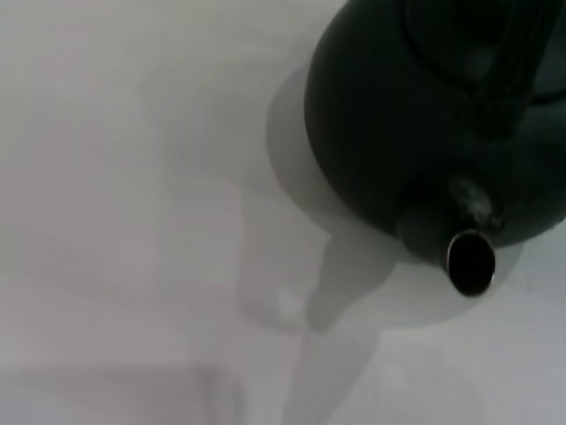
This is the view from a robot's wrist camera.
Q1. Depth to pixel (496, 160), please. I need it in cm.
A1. roughly 19.2 cm

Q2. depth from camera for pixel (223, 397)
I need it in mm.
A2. roughly 216 mm

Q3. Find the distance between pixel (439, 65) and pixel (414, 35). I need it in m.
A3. roughly 0.016 m

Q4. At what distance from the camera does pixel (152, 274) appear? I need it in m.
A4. roughly 0.241 m

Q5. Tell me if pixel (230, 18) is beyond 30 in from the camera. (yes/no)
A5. no

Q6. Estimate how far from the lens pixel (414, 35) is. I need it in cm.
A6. roughly 19.8 cm

